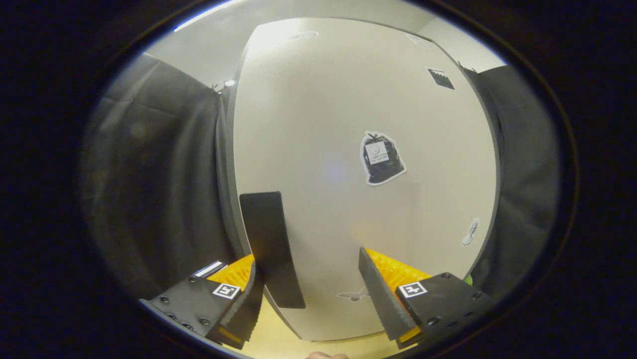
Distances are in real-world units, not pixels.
Tell me how far it is between pixel (x=210, y=183) and pixel (x=207, y=166). Tell me briefly. 10.3 cm or so.
Need the camera-distance difference: pixel (x=220, y=108) minus pixel (x=195, y=171). Answer in a sentence. The gap is 9.5 cm.
How far does pixel (x=202, y=166) sit from pixel (x=220, y=108)? Answer in a sentence. It comes to 40.3 cm.
What distance is pixel (x=202, y=166) from the camera at? Tell me briefly. Depth: 64.3 cm.
30 cm — is pixel (x=218, y=135) closer than that to the camera? Answer yes or no. No
Estimate the distance that separates pixel (x=195, y=171) and pixel (x=218, y=135). Tell me briefly. 26.0 cm or so.
Say the depth of pixel (x=207, y=166). Tell me briefly. About 66.7 cm from the camera.
